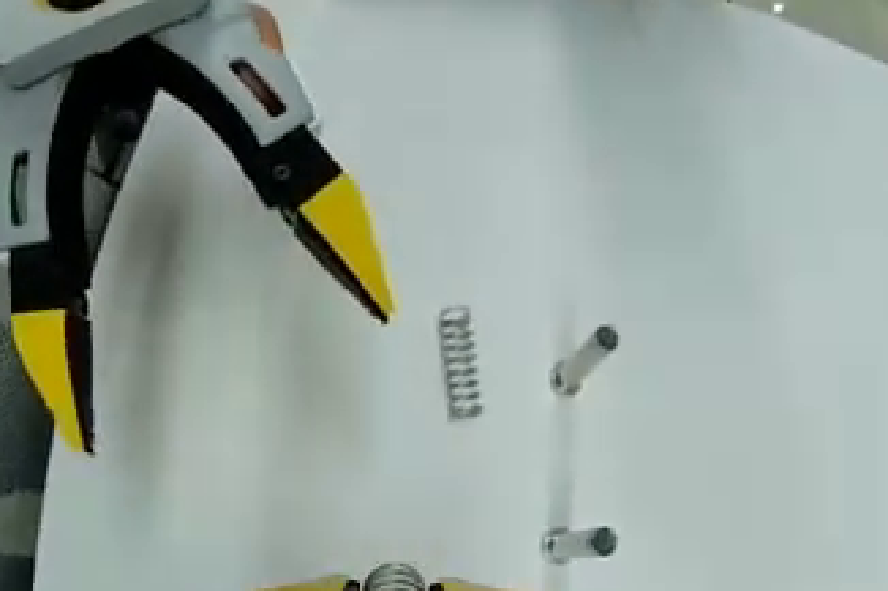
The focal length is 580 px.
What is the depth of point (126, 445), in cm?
26.2
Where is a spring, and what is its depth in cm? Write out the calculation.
Pixel: (458, 355)
Edge pixels: (452, 306), (466, 417)
Size in pixels = √((466 − 452)² + (417 − 306)²) = 112 px
True size ≈ 5.6 cm
Distance from the camera = focal length × true size / size in pixels = 580 × 5.6 / 112 = 29.0 cm
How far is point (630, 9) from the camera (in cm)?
39.2
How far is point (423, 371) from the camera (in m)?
0.28
